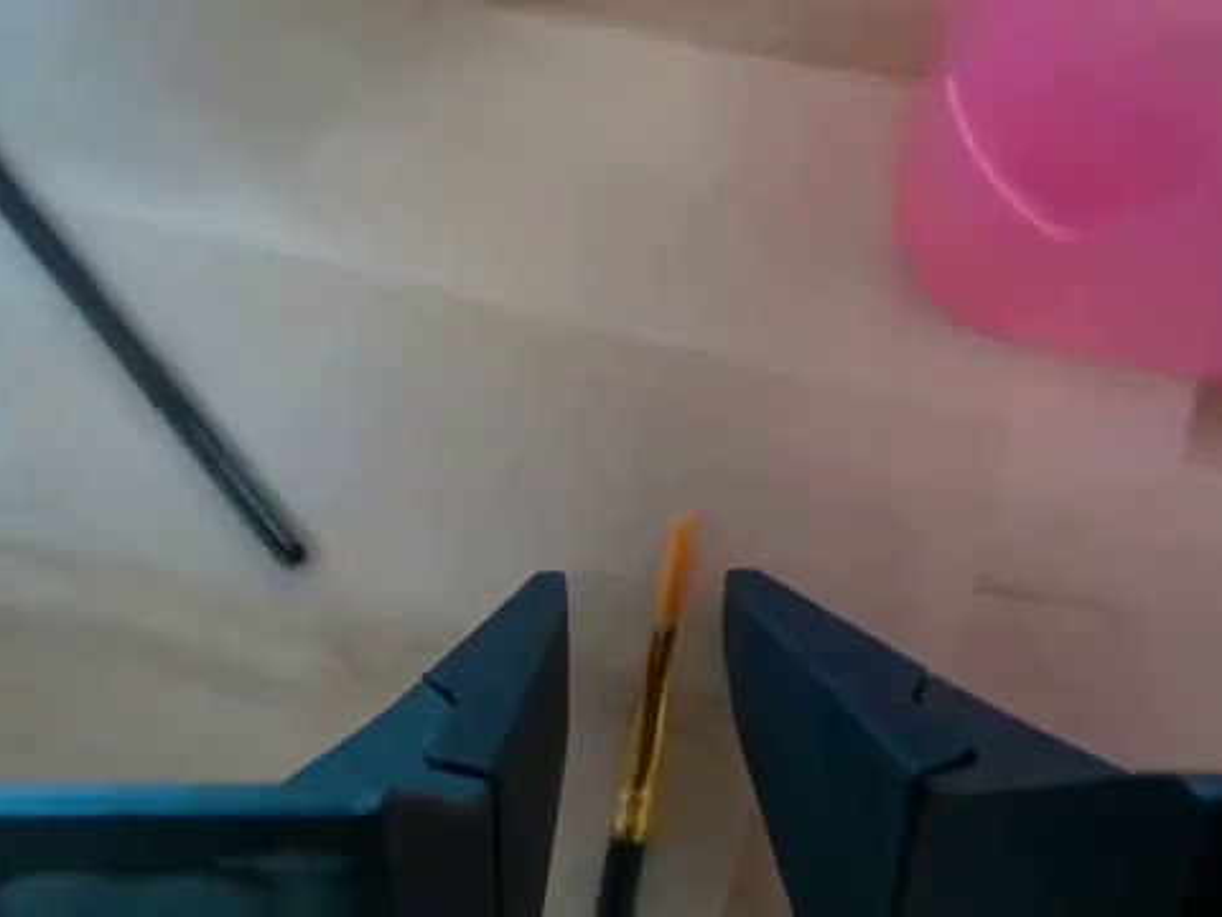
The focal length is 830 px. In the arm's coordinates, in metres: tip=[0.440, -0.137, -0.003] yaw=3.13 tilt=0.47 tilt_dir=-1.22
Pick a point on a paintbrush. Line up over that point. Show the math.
Paintbrush: at (647, 727)
Going straight down, the gripper lands at: (665, 596)
Gap right in the image ~ -0.003 m
Gap up in the image ~ -0.017 m
Image right, in the arm's axes = (cos(yaw), sin(yaw)) = (cos(3.13), sin(3.13)) = (-1.000, 0.012)
Image up, in the arm's axes = (-sin(yaw), cos(yaw)) = (-0.012, -1.000)
Move = gap right * image right + gap up * image up = -0.003 * (-1.000, 0.012) + (-0.017) * (-0.012, -1.000) = (0.003, 0.017) m
Target = tip + move = (0.440, -0.137) + (0.003, 0.017) = (0.443, -0.120) m
Length of the move = sqrt(0.003**2 + 0.017**2) = 0.017 m
Lined up before the move (within 0.02 m)? 0.017 < 0.02, so yes
